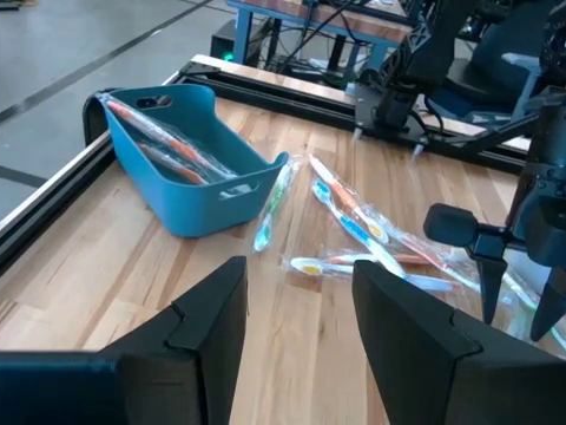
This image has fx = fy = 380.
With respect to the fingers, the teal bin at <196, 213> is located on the left.
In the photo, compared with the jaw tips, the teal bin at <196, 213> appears higher.
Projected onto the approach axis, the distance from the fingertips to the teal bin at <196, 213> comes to 25 centimetres.
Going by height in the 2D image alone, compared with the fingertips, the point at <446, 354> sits lower.
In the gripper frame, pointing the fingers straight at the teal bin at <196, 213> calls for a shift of 8 centimetres left and 7 centimetres down.
